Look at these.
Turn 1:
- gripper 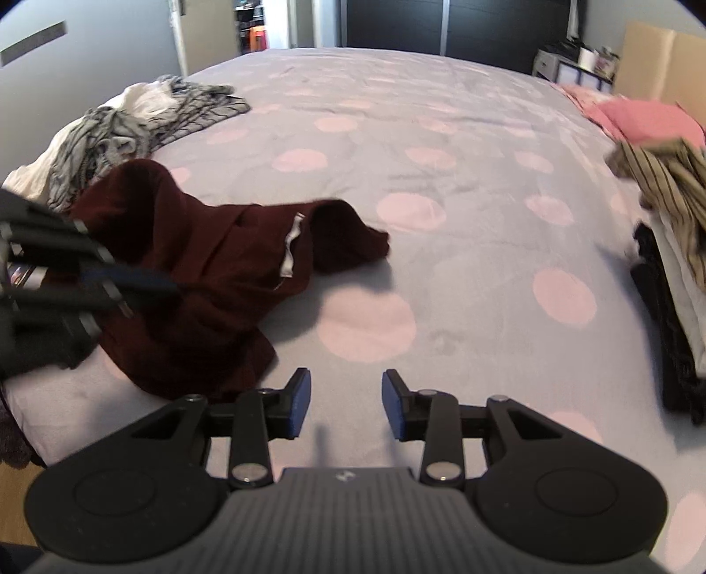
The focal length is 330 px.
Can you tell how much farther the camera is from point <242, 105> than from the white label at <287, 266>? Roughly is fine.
33 cm.
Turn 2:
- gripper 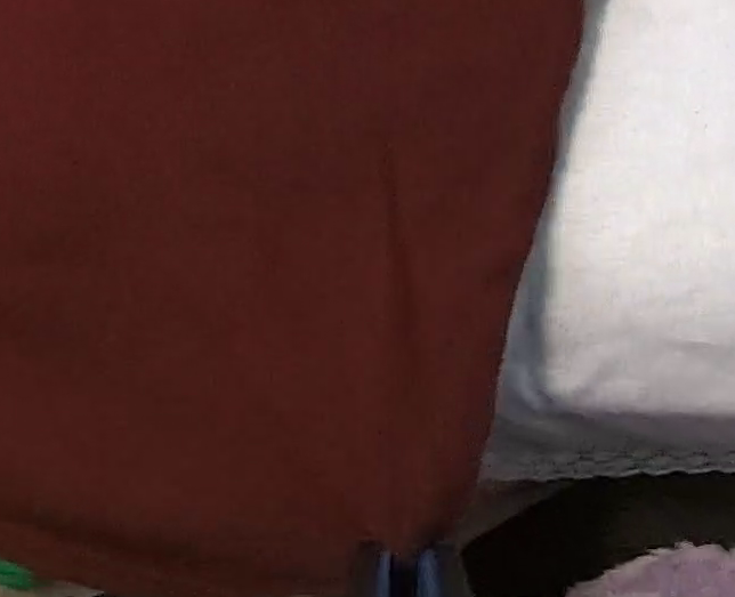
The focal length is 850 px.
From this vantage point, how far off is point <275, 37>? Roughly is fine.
25 cm.
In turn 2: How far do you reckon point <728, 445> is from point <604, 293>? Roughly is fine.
6 cm.
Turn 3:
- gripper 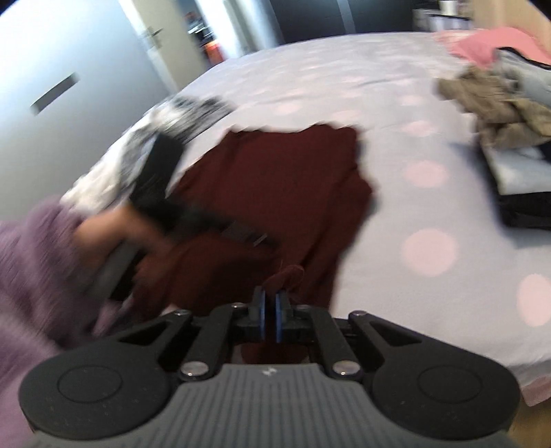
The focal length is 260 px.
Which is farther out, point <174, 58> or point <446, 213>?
Point <174, 58>.
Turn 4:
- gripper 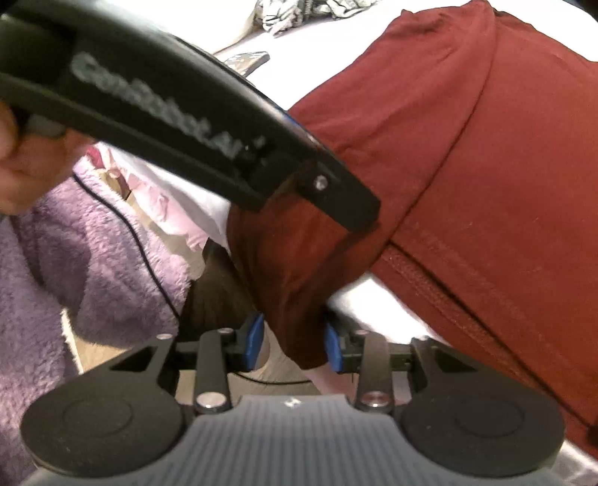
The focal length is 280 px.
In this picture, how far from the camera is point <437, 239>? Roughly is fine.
12 cm.
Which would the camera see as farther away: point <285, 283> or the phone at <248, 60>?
The phone at <248, 60>.
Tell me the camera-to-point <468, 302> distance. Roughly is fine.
10 cm.
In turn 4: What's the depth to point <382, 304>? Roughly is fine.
12 cm.
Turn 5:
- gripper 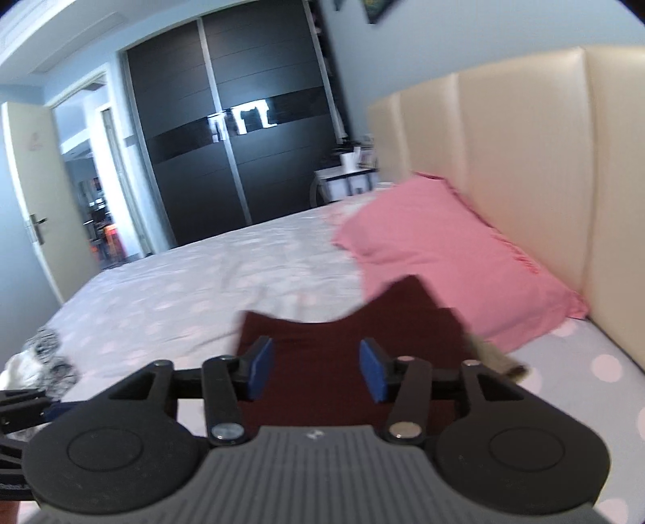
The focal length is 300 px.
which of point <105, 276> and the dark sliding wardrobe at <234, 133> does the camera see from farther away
The dark sliding wardrobe at <234, 133>.
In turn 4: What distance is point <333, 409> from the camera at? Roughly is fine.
5 cm.
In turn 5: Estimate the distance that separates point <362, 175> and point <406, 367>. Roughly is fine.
182 cm.
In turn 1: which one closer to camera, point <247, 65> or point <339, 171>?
Point <339, 171>.
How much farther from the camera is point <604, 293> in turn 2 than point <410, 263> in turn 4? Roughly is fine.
9 cm.
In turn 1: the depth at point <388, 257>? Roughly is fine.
29 cm.
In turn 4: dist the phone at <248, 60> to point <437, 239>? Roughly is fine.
31 cm.
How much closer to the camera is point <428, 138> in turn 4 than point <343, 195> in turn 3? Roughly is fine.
24 cm.
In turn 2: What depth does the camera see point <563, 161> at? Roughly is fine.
22 cm.
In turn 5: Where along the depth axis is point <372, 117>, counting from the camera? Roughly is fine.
152 cm.
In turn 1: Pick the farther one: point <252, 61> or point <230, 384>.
Point <252, 61>.
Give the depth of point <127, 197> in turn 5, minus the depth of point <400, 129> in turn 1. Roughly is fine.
294 cm.
